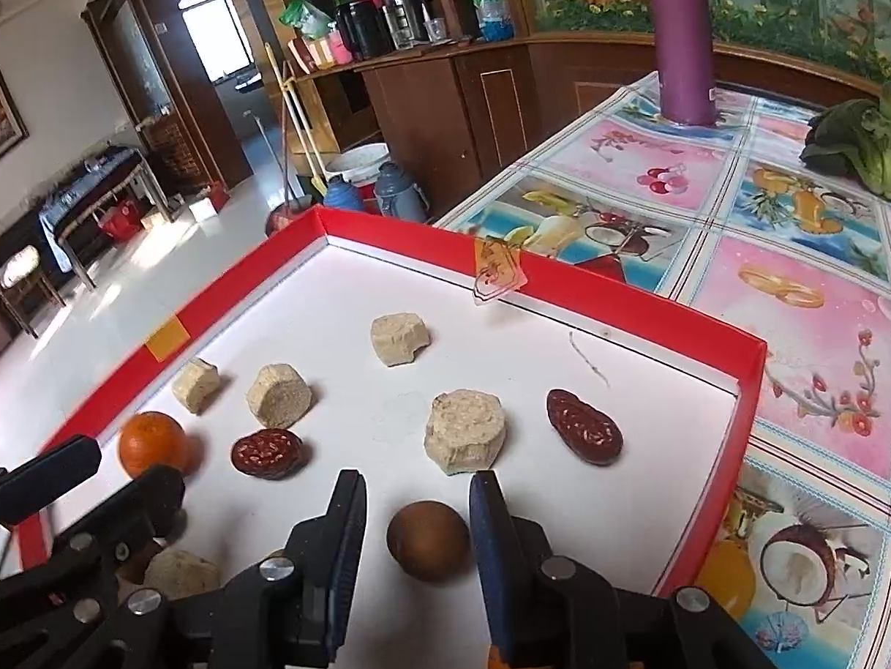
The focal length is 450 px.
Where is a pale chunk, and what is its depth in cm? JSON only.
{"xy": [464, 427], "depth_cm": 14.2}
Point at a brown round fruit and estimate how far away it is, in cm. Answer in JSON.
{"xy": [428, 536], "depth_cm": 10.8}
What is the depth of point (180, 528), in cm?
15.9
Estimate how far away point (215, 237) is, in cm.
252.0
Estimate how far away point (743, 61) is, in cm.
69.3
